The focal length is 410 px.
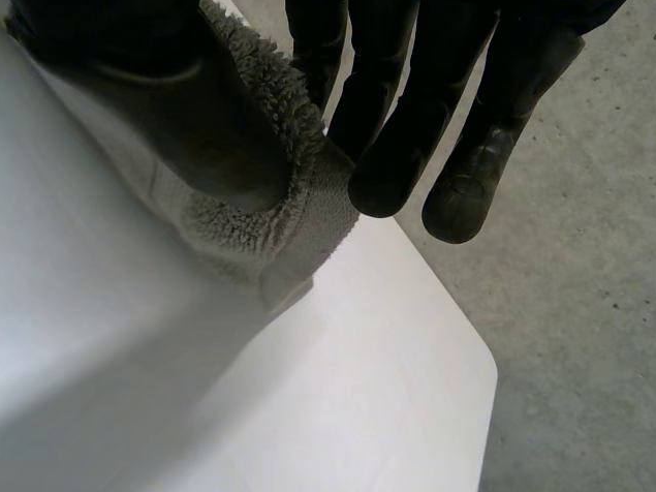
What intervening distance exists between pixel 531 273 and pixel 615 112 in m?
0.27

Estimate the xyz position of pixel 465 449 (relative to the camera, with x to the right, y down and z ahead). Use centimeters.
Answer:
(17.3, 25.6, 51.4)

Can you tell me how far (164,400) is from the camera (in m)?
0.27

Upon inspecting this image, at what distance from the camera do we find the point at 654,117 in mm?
556

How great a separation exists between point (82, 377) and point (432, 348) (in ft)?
1.49

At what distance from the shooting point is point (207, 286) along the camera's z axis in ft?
1.15

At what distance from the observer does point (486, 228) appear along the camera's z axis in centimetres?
69.3

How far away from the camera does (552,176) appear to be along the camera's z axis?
62.9 cm

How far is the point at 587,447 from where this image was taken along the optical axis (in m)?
0.71

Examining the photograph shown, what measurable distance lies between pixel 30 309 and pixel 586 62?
70.6cm

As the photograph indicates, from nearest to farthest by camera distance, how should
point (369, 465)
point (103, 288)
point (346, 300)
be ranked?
point (103, 288), point (369, 465), point (346, 300)

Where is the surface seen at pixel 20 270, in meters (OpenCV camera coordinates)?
(-0.195, 0.015, 0.253)

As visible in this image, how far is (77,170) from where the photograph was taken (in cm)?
31.9

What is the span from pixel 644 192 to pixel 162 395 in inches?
26.35

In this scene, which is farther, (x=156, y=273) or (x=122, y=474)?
(x=156, y=273)

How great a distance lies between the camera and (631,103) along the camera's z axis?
1.846 feet

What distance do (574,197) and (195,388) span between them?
0.60 m

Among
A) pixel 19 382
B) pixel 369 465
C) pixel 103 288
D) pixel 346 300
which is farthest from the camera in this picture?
pixel 346 300

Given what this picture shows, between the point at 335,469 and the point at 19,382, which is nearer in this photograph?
the point at 19,382

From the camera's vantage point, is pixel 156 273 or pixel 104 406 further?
pixel 156 273

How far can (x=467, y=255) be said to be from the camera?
72.0cm

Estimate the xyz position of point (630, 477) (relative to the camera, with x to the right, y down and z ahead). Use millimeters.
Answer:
(513, 392, 693)

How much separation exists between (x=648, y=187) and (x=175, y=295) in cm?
64.5
